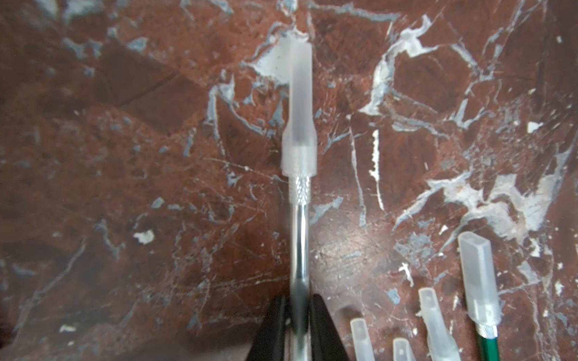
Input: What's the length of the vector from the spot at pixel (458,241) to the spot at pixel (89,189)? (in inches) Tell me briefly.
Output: 5.8 in or so.
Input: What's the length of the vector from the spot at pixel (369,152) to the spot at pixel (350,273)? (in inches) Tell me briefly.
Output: 2.0 in or so.
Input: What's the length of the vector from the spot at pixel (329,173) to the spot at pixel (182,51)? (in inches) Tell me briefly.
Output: 2.6 in or so.
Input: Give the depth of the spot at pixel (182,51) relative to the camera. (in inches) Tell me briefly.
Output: 3.0 in, roughly.
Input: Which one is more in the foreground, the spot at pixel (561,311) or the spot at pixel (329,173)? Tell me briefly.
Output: The spot at pixel (329,173) is the nearer one.
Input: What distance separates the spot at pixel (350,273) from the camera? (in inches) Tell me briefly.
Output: Maybe 4.0 in.
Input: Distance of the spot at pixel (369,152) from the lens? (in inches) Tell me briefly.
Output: I'd say 3.7 in.
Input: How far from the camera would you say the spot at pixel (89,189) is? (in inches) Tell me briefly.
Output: Looks like 3.2 in.
